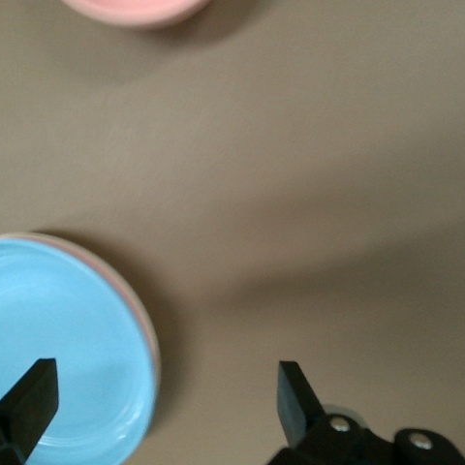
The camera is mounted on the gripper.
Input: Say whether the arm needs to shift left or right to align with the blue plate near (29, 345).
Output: left
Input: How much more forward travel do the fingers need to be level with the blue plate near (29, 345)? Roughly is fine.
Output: ~14 cm
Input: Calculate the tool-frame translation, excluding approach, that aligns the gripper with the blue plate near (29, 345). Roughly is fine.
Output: left 12 cm; down 5 cm
